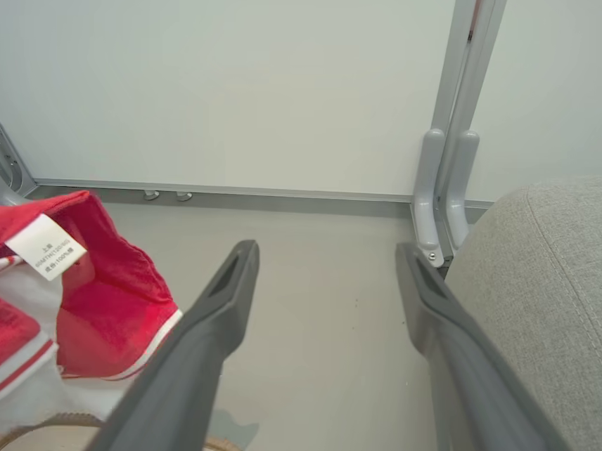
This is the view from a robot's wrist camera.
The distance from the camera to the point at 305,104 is 662 mm.
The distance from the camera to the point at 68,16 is 613 mm.
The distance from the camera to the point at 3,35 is 646 mm.
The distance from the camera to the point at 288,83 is 642 mm.
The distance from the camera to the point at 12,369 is 177 mm.
